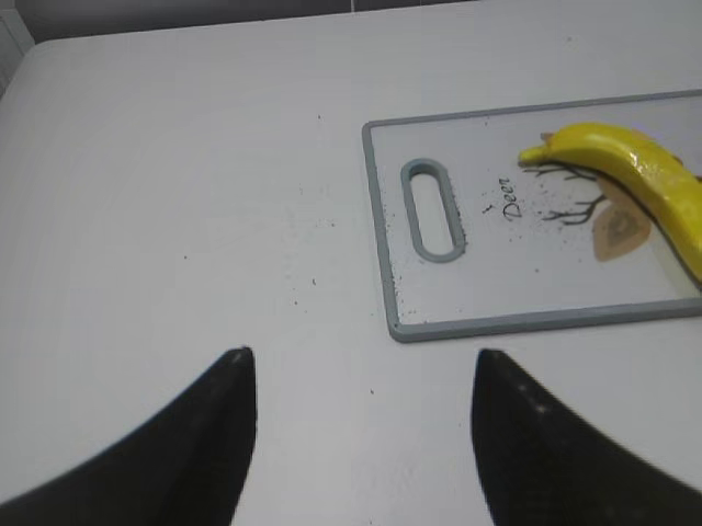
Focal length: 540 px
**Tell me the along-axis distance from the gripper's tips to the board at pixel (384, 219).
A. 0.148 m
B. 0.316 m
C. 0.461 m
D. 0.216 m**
B

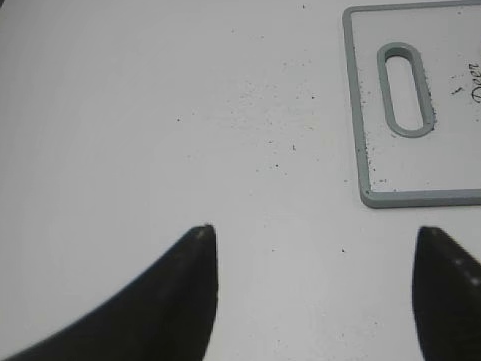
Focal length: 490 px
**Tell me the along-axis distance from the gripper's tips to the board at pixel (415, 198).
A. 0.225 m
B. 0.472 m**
A

